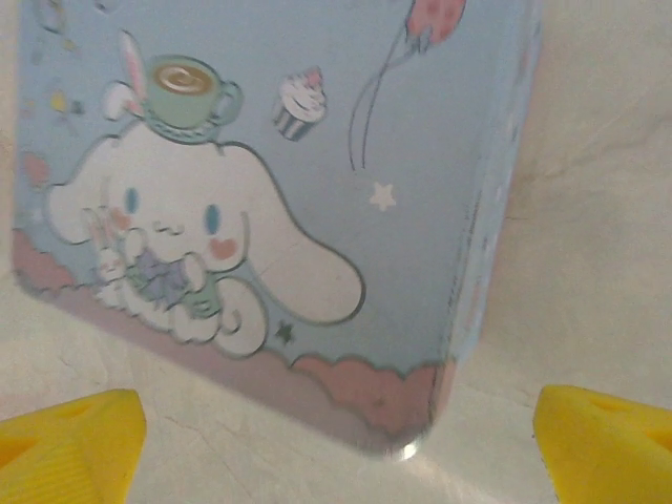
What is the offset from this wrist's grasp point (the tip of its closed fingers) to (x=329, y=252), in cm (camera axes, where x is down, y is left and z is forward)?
(-3.5, 0.2, 0.2)

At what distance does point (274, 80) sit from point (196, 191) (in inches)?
1.46

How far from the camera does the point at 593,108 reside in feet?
0.427

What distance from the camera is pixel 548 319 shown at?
0.140 metres

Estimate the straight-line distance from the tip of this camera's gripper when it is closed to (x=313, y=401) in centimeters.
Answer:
0.9

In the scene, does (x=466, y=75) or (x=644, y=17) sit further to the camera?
(x=644, y=17)

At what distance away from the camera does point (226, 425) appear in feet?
0.712

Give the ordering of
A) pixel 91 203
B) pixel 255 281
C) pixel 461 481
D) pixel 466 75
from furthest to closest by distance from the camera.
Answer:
pixel 461 481 > pixel 91 203 > pixel 255 281 > pixel 466 75

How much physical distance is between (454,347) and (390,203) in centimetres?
3.4

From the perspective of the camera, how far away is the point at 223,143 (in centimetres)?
10.7

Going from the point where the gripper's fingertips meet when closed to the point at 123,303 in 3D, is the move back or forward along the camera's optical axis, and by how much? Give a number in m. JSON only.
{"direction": "forward", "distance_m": 0.040}

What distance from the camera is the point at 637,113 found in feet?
0.409

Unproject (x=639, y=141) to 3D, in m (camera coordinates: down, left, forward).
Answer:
(-0.034, -0.094, 0.125)

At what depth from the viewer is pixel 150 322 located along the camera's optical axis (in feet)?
0.417

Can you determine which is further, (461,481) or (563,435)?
(461,481)

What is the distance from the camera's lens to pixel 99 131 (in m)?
0.133

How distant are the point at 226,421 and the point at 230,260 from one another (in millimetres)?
141

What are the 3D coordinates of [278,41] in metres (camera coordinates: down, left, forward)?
(-0.050, 0.012, 0.096)

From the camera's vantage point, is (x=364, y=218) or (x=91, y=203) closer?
(x=364, y=218)

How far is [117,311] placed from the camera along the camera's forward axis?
0.442 ft

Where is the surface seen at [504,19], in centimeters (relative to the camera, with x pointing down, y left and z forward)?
(-4.3, -3.2, 7.5)

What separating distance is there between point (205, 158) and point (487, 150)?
0.235 feet

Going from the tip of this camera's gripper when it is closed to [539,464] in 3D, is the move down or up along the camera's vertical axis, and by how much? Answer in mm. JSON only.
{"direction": "down", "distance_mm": 40}

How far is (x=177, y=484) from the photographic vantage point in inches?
9.42

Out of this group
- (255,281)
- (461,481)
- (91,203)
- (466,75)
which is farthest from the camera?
(461,481)

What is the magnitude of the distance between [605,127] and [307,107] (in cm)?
9.9
